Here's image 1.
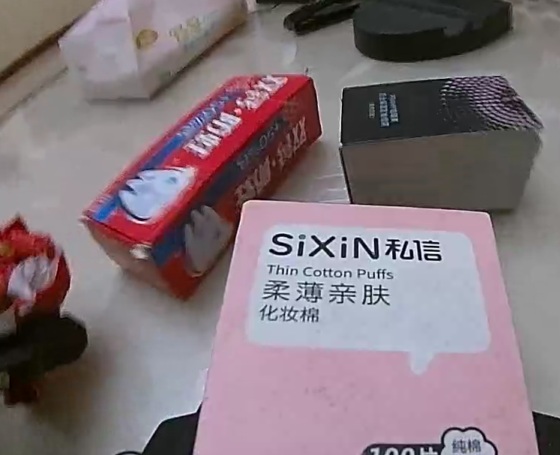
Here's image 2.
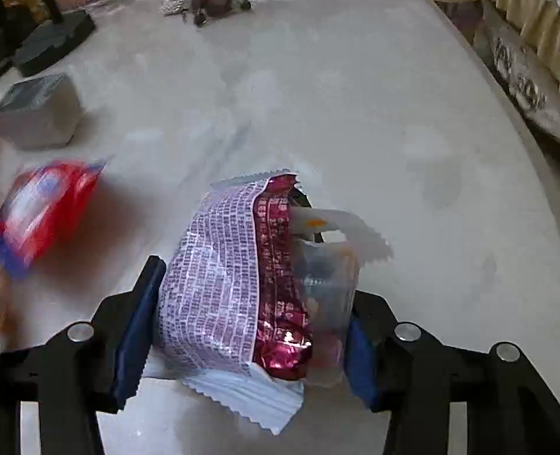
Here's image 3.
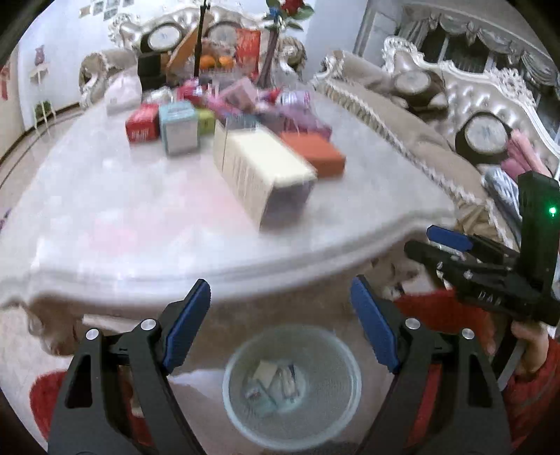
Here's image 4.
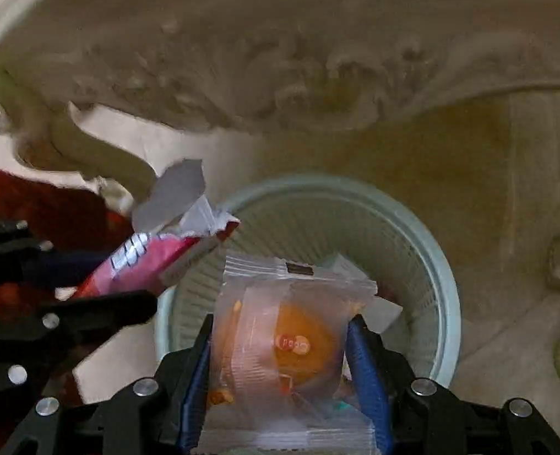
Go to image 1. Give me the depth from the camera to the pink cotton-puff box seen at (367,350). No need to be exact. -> Its depth is about 0.09 metres.
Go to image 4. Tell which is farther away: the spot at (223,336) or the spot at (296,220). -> The more distant is the spot at (296,220).
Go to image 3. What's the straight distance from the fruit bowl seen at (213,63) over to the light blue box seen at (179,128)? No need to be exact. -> I'd say 0.62 metres.
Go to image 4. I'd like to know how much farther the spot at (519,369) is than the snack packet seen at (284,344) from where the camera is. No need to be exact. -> My estimate is 0.25 metres.
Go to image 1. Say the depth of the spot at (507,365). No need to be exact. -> Somewhere near 0.08 metres.
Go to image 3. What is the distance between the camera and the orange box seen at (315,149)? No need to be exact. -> The camera is 0.24 metres from the orange box seen at (315,149).
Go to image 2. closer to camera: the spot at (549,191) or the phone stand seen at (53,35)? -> The spot at (549,191), it seems.
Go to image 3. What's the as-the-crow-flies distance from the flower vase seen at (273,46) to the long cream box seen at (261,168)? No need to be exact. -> Roughly 0.56 metres in a straight line.
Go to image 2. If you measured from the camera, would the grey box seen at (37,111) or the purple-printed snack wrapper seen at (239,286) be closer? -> The purple-printed snack wrapper is the nearer one.
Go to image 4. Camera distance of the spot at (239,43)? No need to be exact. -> The camera is 0.15 metres from the spot at (239,43).
